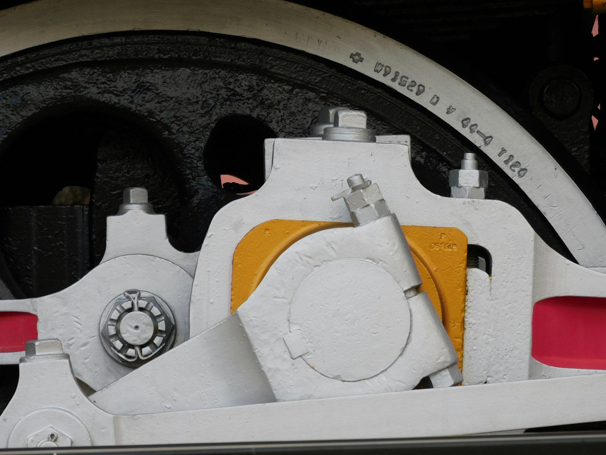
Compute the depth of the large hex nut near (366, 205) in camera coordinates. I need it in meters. Close to 1.4 m.
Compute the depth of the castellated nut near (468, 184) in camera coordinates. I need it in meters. Close to 1.5 m.
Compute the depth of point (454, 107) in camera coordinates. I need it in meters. Close to 1.8 m.
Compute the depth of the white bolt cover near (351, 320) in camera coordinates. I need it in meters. Close to 1.3 m.
